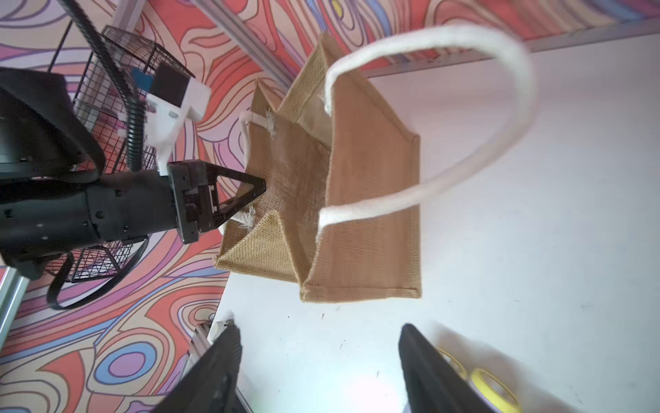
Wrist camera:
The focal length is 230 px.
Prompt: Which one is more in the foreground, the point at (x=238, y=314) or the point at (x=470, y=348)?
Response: point at (x=470, y=348)

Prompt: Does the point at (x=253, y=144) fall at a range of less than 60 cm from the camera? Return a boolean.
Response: True

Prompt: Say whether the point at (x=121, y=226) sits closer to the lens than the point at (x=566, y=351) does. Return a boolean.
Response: True

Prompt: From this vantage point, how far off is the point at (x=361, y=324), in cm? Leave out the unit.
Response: 38.2

